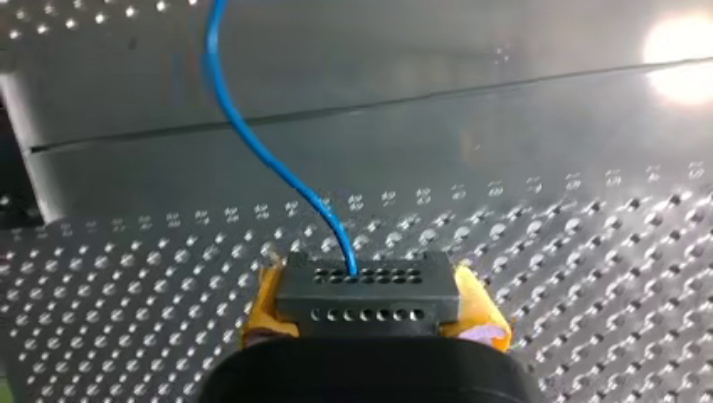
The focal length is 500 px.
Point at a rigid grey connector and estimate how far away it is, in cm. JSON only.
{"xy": [367, 284], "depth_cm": 11.3}
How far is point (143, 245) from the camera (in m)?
0.333
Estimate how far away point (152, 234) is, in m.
0.329
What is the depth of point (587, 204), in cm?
27.4
